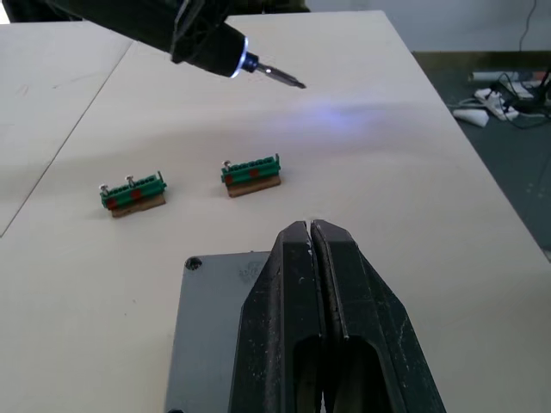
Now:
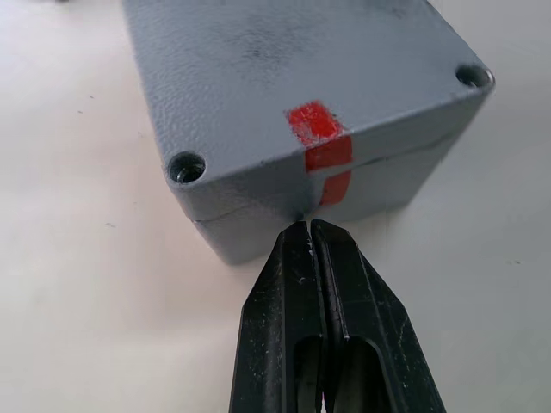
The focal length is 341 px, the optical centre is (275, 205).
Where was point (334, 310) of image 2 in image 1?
on the gripper
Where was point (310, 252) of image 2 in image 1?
on the gripper
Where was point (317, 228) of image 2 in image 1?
on the gripper
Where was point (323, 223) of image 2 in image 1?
on the gripper
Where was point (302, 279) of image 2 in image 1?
on the gripper
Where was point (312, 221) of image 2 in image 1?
on the gripper
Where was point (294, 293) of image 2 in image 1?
on the gripper
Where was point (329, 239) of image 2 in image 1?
on the gripper
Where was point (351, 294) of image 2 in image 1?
on the gripper
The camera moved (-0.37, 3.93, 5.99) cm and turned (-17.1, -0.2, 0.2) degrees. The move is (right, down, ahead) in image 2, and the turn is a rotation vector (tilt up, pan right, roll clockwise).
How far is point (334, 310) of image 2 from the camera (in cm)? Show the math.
Match in image 1: it moves with the camera, so can't triangulate
Depth by eye ≈ 6.2 cm
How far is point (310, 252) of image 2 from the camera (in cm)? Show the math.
Match in image 1: it moves with the camera, so can't triangulate
Depth by eye ≈ 7.6 cm
